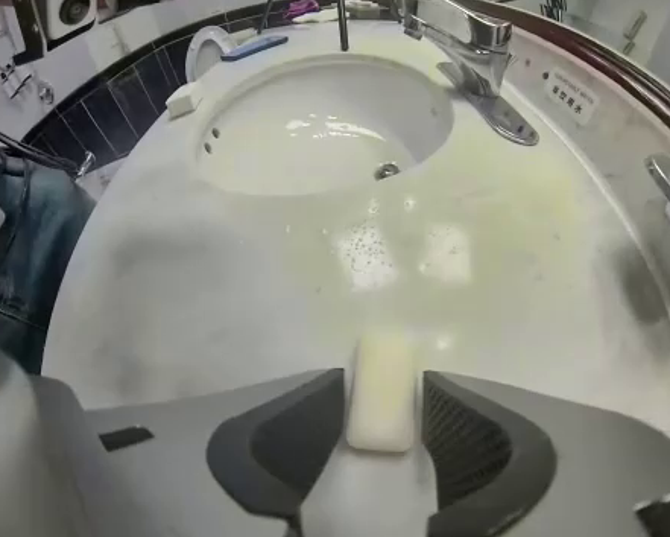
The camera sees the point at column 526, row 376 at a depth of 3.8 inches.
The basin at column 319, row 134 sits 15.9 inches from the camera.
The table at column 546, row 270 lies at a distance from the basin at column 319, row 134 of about 16.8 inches.
